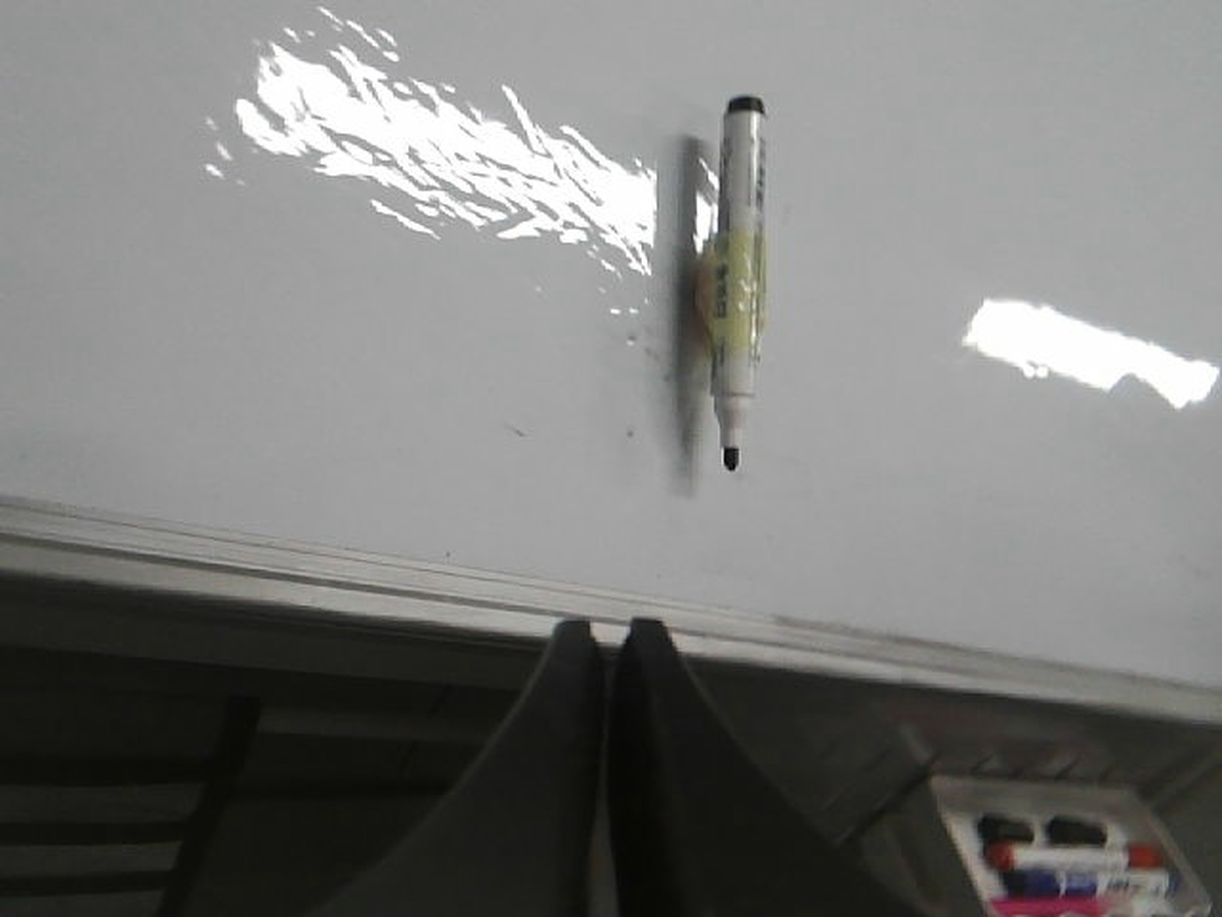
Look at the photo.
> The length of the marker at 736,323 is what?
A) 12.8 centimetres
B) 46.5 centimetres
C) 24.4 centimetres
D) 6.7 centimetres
A
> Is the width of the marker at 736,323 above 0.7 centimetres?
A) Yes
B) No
A
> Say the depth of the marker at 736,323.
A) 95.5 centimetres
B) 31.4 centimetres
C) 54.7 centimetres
B
